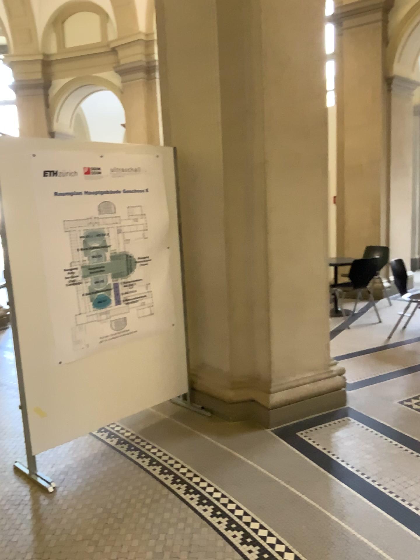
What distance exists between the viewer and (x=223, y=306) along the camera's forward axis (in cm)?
335

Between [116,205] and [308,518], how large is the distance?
81.1 inches

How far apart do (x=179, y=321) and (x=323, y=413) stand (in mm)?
1231

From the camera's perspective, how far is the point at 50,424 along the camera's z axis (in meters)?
2.78

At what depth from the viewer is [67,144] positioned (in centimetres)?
271

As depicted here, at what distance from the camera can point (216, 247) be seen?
3279 millimetres

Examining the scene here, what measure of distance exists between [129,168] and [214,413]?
1.81 m

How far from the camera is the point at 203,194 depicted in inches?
131

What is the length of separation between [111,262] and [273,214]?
111 centimetres

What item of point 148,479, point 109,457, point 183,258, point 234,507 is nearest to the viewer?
point 234,507

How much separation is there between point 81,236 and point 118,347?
0.77 m

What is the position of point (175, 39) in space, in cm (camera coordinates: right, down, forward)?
(-25, -166, 327)

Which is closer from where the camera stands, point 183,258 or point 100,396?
point 100,396

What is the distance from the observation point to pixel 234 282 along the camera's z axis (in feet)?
10.9

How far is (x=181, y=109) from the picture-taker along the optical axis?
335cm

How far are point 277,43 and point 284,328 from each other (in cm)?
187

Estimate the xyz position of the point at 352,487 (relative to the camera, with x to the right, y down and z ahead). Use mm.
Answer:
(750, 1112, 2492)

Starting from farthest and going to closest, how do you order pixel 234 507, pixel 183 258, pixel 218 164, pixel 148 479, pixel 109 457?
1. pixel 183 258
2. pixel 218 164
3. pixel 109 457
4. pixel 148 479
5. pixel 234 507

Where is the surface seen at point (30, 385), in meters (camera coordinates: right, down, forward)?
(-1.02, 0.60, 2.64)

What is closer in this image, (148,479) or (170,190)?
(148,479)

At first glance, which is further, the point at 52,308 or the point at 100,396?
the point at 100,396

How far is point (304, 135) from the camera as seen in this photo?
10.3ft

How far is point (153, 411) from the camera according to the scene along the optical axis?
3428 mm
